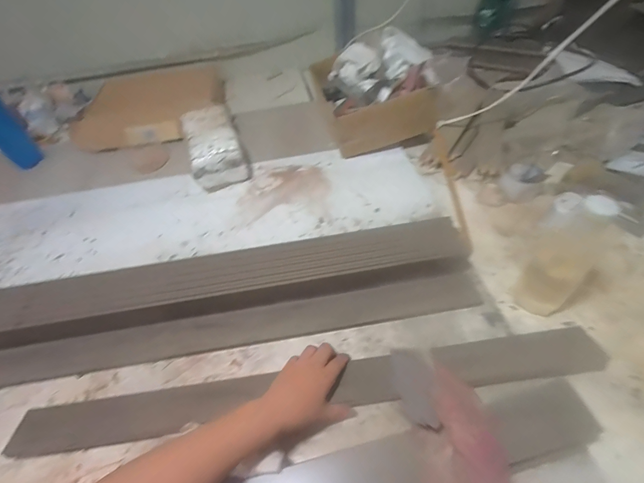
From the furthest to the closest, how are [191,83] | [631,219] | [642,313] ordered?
[191,83], [631,219], [642,313]

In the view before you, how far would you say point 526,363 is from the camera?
47.6 cm

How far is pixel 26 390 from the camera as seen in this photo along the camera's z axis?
542mm

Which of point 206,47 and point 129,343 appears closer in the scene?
point 129,343

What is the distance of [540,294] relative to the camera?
1.778ft

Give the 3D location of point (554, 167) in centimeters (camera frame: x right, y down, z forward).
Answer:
(59.0, -18.8, 84.9)

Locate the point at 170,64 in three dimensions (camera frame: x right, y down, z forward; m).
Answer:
(-0.543, -0.635, 1.197)

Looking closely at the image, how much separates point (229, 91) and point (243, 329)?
92.3 centimetres

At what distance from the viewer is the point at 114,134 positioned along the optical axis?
1007 mm

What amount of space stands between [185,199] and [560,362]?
32.53 inches

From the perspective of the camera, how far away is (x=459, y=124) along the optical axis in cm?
88.7

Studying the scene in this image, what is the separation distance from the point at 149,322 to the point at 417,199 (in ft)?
1.970

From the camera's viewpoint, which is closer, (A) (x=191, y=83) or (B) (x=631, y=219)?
(B) (x=631, y=219)

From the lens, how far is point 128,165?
1058 millimetres

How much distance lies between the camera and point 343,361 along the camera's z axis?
0.502m

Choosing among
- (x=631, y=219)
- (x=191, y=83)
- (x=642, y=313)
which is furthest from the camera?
(x=191, y=83)

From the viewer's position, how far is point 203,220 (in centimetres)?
78.8

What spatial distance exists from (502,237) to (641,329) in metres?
0.263

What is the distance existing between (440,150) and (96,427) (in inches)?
34.89

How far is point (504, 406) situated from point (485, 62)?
107.5cm

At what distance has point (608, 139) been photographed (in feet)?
2.484

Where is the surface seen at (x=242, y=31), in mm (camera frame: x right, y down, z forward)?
(-265, -701, 1115)
